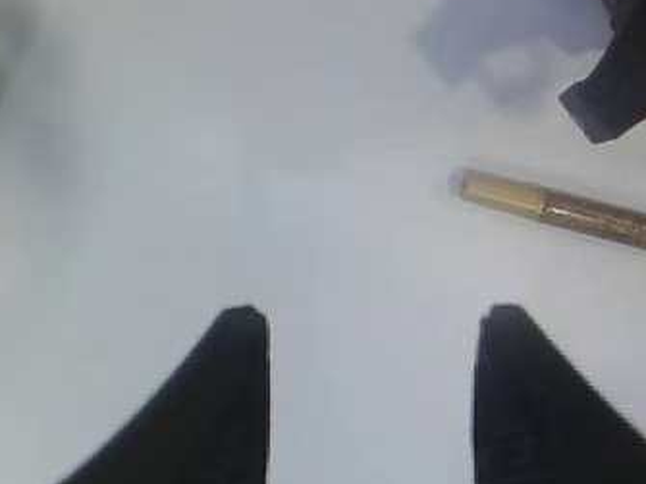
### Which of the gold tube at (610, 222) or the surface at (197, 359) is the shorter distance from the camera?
The surface at (197, 359).

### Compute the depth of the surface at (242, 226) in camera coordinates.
379 mm.

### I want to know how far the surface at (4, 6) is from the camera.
362 mm.

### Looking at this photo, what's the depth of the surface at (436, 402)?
395 mm.

